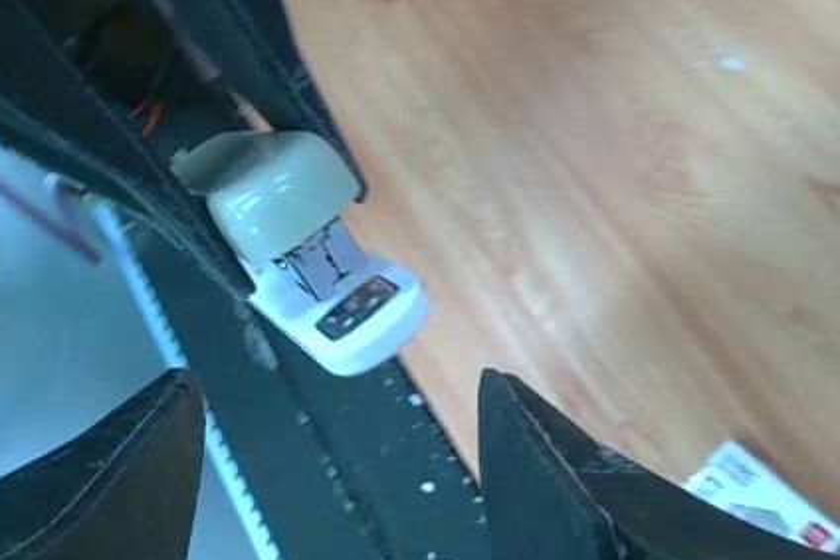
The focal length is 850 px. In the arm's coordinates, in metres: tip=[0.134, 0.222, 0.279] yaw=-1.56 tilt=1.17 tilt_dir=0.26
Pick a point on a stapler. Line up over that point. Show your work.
Stapler: at (314, 248)
Where the gripper would land: (646, 434)
Offset right in the picture: about -0.011 m
Offset up in the picture: about 0.029 m
Picture right, in the arm's axes = (cos(yaw), sin(yaw)) = (cos(-1.56), sin(-1.56)) = (0.011, -1.000)
Picture up, in the arm's axes = (-sin(yaw), cos(yaw)) = (1.000, 0.011)
Move = offset right * picture right + offset up * picture up = -0.011 * (0.011, -1.000) + 0.029 * (1.000, 0.011) = (0.029, 0.011) m
New position = tip + move = (0.134, 0.222) + (0.029, 0.011) = (0.163, 0.233) m
Distance to move = sqrt(0.029^2 + 0.011^2) = 0.031 m
Lined up already (within 0.02 m)? 0.031 >= 0.02, so no
